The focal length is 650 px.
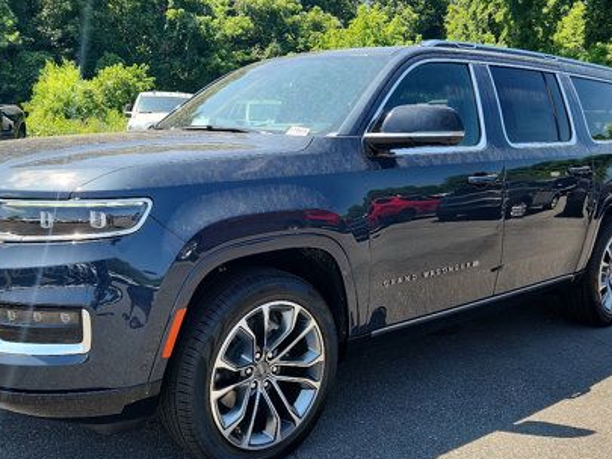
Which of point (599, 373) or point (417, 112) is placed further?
point (599, 373)

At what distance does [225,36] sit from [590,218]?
3555 cm

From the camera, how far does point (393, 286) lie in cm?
331

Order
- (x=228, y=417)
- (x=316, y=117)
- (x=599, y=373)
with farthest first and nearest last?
(x=599, y=373), (x=316, y=117), (x=228, y=417)

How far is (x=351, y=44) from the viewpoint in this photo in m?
28.4

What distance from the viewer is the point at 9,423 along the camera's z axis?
10.5ft

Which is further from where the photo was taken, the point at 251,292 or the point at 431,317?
the point at 431,317

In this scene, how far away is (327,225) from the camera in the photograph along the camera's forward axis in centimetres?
296

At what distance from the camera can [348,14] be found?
60.2 metres

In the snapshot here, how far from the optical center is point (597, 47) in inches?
1322

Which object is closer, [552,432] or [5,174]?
[5,174]

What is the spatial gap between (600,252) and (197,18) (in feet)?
111

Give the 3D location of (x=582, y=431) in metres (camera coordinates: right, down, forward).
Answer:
(1.41, 1.03, 3.41)

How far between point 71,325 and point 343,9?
6178 centimetres

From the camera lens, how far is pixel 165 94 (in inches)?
655

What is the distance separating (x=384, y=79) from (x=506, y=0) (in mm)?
35822

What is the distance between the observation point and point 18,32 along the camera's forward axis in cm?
3075

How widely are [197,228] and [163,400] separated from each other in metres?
0.74

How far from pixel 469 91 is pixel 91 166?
233 centimetres

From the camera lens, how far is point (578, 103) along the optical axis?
4723 mm

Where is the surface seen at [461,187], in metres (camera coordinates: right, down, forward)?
(0.85, -0.23, 3.58)

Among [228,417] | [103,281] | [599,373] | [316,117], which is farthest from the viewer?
[599,373]

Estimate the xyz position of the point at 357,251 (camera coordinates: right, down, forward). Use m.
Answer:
(0.24, 0.10, 3.09)
